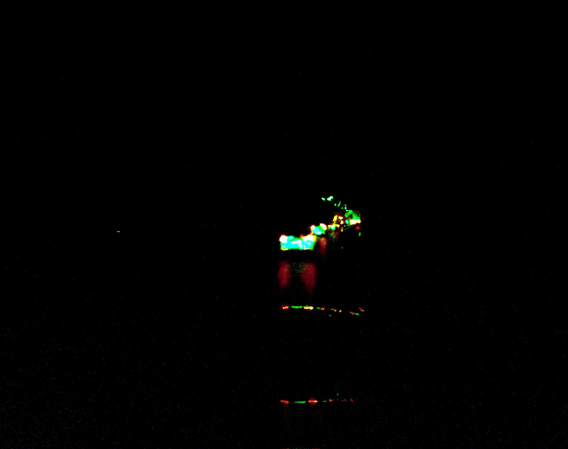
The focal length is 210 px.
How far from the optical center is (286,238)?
9908mm

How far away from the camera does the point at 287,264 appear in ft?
26.9

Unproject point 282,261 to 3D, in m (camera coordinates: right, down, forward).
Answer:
(-0.25, 1.68, 9.44)

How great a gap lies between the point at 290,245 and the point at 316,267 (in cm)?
245

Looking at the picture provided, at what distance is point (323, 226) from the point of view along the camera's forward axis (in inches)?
991

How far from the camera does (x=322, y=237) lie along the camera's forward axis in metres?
24.8

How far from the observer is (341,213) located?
195 ft

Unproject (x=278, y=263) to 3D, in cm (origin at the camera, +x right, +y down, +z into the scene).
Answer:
(-38, 156, 838)

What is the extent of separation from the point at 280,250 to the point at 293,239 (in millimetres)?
797

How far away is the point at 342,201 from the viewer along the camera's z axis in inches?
2335

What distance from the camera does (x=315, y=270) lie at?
705 cm

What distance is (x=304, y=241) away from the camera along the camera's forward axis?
9.84m

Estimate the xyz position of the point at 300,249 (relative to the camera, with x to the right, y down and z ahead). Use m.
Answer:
(0.58, 1.18, 9.75)

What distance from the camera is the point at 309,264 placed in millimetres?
8055
